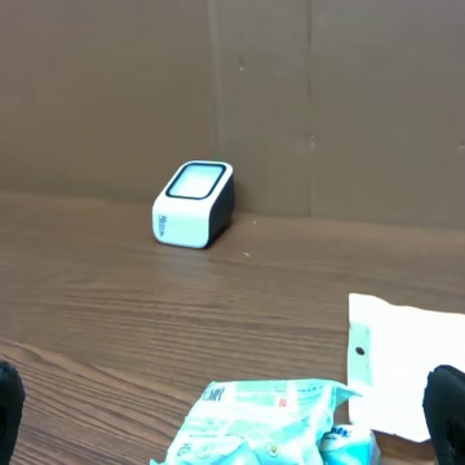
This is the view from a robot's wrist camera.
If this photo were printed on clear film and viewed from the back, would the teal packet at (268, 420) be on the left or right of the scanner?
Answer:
left
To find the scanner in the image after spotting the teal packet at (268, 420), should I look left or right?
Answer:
left
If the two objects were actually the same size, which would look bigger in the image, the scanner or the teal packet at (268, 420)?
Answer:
the teal packet
